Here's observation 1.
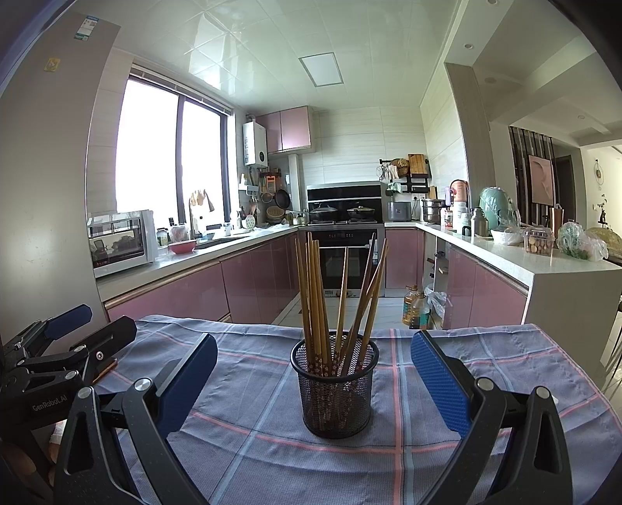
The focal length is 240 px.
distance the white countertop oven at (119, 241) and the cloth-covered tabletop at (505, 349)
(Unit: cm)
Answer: 123.7 centimetres
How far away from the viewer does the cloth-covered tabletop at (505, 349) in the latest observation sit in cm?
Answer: 29.0 centimetres
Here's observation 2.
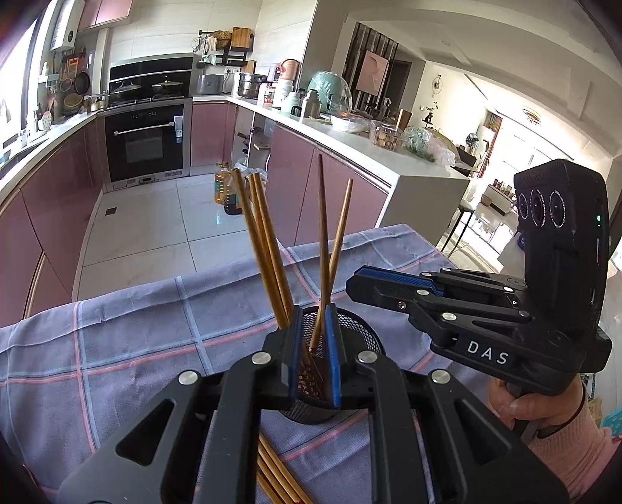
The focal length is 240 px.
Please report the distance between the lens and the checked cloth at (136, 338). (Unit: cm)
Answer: 20.4 centimetres
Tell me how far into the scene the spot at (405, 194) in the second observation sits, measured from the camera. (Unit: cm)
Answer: 66.9 centimetres
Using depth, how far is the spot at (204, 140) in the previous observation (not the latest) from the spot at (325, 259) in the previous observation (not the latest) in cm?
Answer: 177.2 centimetres
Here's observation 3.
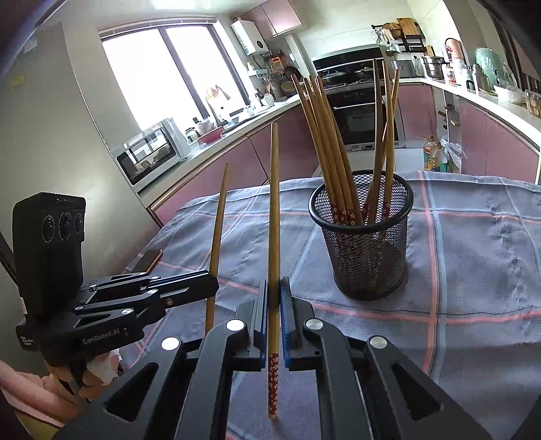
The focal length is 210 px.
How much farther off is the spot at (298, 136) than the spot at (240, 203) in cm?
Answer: 119.6 centimetres
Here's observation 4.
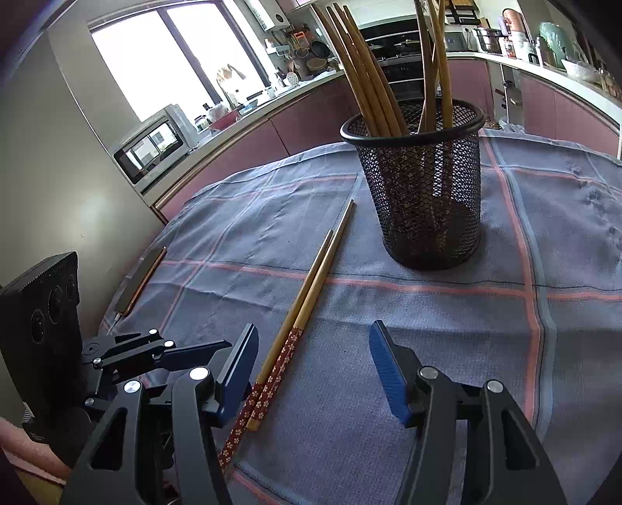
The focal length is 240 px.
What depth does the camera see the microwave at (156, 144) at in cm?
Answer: 70.1 centimetres
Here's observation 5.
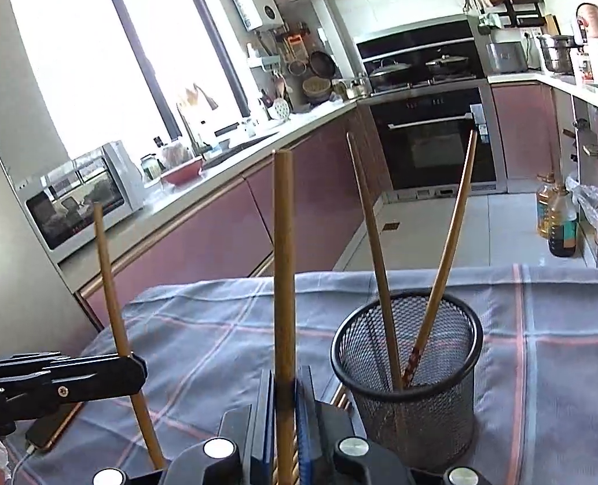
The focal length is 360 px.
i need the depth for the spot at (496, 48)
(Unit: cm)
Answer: 176.0 centimetres
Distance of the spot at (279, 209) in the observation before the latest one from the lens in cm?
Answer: 28.5 centimetres
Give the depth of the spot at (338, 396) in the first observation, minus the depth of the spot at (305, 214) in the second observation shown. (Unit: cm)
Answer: -87.0 centimetres
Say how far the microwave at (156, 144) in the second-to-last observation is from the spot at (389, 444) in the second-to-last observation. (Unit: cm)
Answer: 107.0 centimetres
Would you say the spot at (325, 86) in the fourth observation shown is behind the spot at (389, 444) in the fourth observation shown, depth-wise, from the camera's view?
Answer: yes
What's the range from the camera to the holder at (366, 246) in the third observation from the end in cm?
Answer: 13.8 centimetres
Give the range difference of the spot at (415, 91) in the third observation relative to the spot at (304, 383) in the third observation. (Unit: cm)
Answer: 113.9 centimetres
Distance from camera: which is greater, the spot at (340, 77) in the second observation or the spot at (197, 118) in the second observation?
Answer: the spot at (197, 118) in the second observation
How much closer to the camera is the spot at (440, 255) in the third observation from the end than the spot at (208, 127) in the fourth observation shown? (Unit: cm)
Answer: 83.2 centimetres
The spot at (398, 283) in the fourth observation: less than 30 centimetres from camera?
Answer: yes
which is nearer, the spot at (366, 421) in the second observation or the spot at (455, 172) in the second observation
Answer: the spot at (366, 421) in the second observation
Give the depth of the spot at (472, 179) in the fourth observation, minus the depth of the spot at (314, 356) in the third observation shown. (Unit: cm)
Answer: 3.7 centimetres
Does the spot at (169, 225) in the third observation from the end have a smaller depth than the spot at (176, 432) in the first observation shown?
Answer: no
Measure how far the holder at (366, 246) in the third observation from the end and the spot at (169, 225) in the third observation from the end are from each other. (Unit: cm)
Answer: 52.1 centimetres
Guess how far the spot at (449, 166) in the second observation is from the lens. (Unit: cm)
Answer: 97.9 centimetres
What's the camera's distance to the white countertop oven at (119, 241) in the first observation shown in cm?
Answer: 74.6 centimetres
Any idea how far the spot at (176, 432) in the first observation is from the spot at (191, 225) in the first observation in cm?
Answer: 166.7 centimetres
